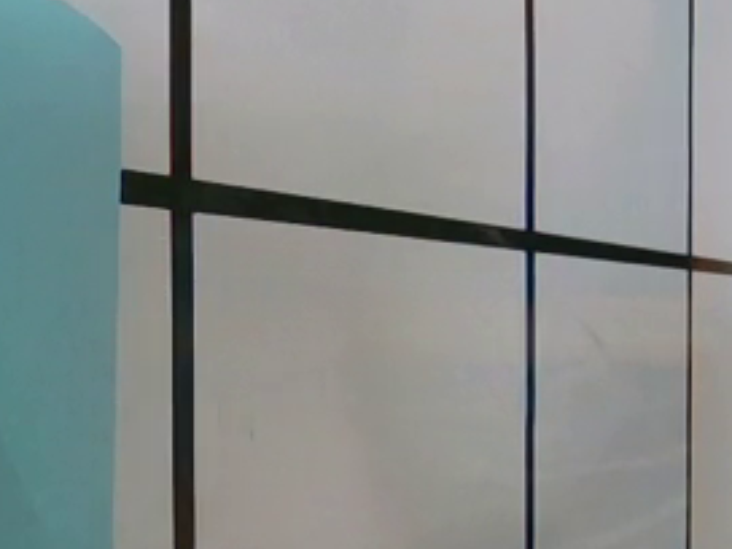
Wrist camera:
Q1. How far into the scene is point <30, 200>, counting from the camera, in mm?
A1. 105 mm

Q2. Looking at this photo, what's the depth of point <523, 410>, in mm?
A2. 209 mm

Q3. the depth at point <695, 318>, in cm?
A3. 30.2 cm

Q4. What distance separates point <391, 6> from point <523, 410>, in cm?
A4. 8.1 cm

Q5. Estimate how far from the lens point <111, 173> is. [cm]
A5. 11.6 cm

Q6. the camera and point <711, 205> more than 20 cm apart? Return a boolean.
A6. True

